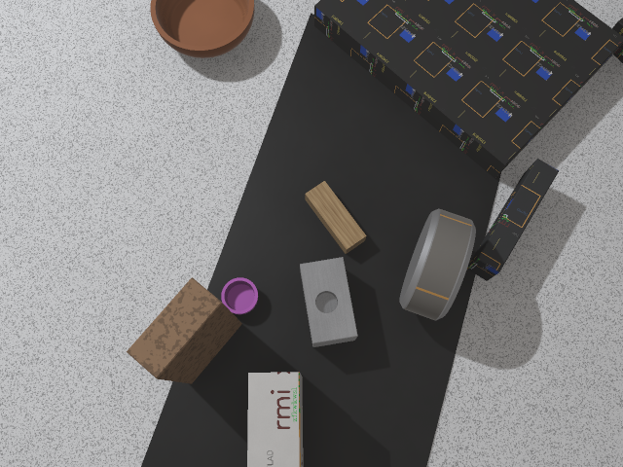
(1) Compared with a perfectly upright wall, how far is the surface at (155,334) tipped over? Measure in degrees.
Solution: 90 deg
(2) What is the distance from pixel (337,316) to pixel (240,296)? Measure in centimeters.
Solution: 9.0cm
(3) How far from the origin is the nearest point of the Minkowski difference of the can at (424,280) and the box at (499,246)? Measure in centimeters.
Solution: 1.3cm
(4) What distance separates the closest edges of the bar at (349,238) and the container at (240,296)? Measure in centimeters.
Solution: 8.1cm
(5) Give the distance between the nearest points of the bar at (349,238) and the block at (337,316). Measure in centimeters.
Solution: 1.1cm
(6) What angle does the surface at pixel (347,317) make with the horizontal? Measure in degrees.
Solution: 0 deg
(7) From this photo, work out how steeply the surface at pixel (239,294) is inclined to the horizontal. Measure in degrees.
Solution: 0 deg
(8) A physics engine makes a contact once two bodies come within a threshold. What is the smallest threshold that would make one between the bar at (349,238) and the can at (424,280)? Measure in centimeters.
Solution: 4.3cm
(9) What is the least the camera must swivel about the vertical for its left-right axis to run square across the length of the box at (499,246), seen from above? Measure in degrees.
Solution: 34 deg
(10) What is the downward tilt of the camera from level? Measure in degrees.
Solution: 74 deg
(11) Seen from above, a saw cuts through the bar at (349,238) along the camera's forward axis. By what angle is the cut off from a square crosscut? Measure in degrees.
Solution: 55 deg
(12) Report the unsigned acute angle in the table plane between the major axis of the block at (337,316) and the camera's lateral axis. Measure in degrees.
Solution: 80 deg
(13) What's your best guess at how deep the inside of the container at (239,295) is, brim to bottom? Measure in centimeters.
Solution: 1.1cm
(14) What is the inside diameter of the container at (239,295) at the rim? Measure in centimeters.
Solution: 2.6cm
